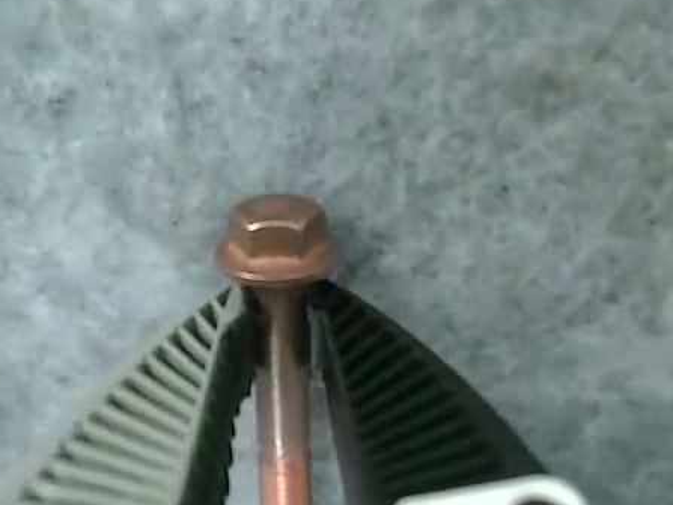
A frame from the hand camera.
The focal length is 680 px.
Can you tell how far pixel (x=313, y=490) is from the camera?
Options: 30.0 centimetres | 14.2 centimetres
14.2 centimetres
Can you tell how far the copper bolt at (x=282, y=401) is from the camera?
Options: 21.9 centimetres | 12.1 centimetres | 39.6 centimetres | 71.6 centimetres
12.1 centimetres
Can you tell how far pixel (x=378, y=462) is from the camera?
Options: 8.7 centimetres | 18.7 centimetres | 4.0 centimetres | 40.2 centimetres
8.7 centimetres
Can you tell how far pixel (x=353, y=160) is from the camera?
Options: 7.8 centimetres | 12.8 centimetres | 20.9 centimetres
12.8 centimetres
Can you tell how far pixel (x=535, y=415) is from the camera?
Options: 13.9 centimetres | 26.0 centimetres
13.9 centimetres
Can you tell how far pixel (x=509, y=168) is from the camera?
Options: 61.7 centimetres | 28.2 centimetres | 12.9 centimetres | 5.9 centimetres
12.9 centimetres
